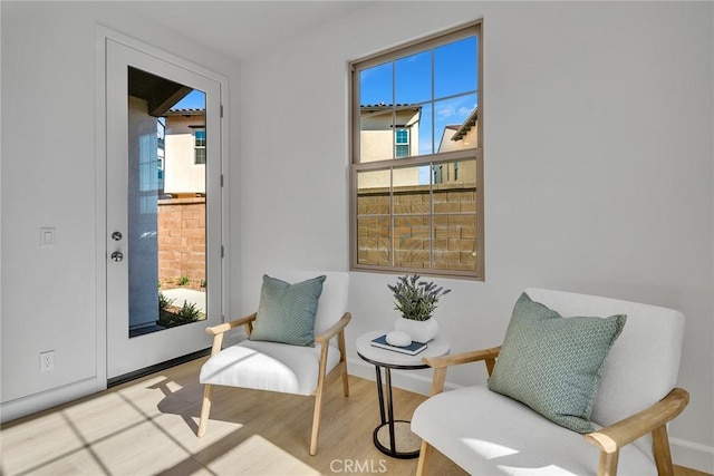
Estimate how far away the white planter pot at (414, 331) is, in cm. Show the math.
Endpoints: (394, 329), (438, 329)
Physical size ≈ 22.6 cm
Size in the image = 438 - 394 = 44 px
Focal length ≈ 370 px
Distance from the camera = focal length * physical size / size in the image = 370 * 22.6 / 44 = 190.0 cm
